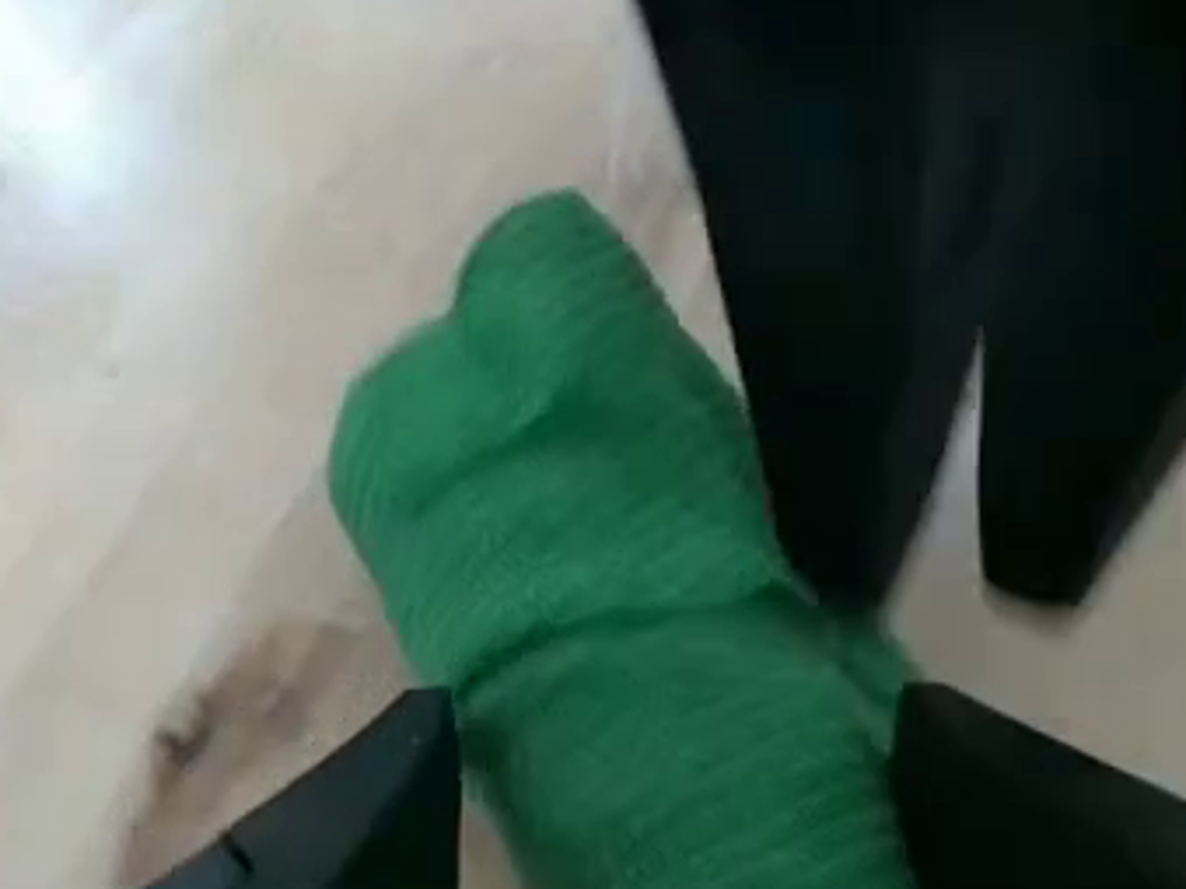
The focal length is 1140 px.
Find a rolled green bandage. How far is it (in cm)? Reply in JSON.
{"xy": [652, 740], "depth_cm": 10.2}
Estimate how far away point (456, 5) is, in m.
0.239
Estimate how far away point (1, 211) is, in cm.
19.7
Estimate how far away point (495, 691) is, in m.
0.107
